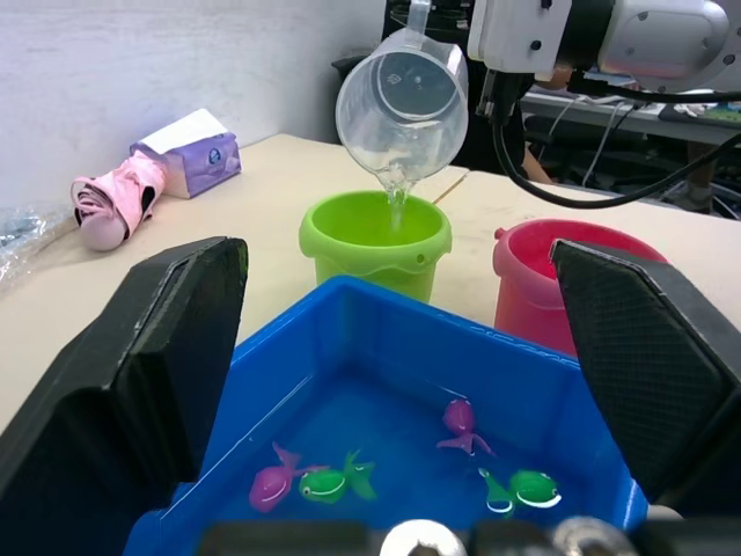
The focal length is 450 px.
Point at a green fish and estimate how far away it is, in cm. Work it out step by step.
Pixel: (325, 485)
Edge pixels: (300, 481), (369, 475)
Span in pixels = sqrt((369 - 300)^2 + (481 - 475)^2) = 69 px
Real span ≈ 3.8 cm
Depth = focal length * real span / span in pixels = 450 * 3.8 / 69 = 24.8 cm
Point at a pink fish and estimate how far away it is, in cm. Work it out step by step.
Pixel: (271, 487)
Edge pixels: (269, 511), (299, 455)
Span in pixels = sqrt((299 - 269)^2 + (511 - 455)^2) = 64 px
Real span ≈ 3.5 cm
Depth = focal length * real span / span in pixels = 450 * 3.5 / 64 = 24.6 cm
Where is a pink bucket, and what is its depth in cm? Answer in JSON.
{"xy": [528, 304], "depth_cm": 26.9}
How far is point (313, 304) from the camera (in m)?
0.28
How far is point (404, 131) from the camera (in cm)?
35.2
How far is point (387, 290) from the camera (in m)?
0.29
